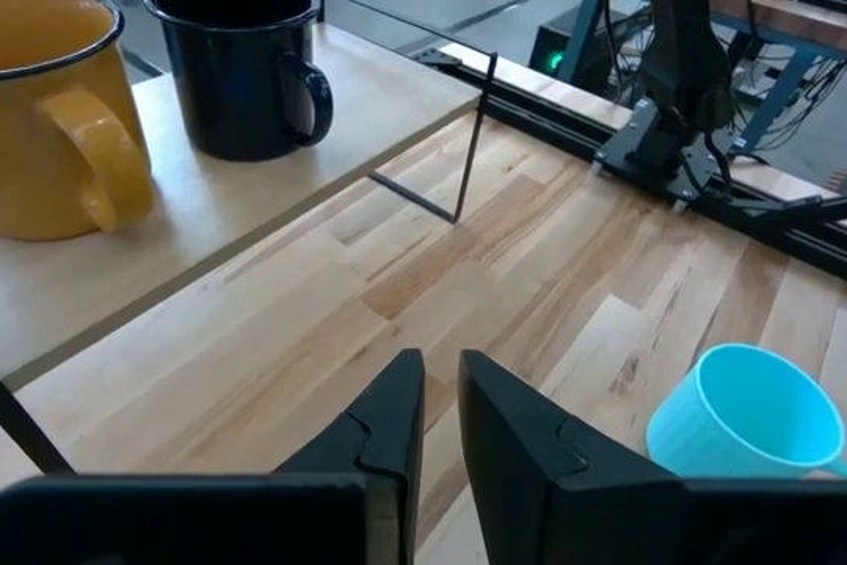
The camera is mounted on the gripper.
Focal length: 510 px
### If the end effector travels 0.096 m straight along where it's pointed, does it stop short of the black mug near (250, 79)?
Yes.

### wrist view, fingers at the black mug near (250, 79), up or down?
up

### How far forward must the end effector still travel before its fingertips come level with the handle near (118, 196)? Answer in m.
0.144

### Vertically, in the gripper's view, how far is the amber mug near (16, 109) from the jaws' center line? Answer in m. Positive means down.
-0.053

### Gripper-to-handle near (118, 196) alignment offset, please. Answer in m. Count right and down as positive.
(-0.146, -0.013)

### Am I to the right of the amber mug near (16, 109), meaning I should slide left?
Yes.

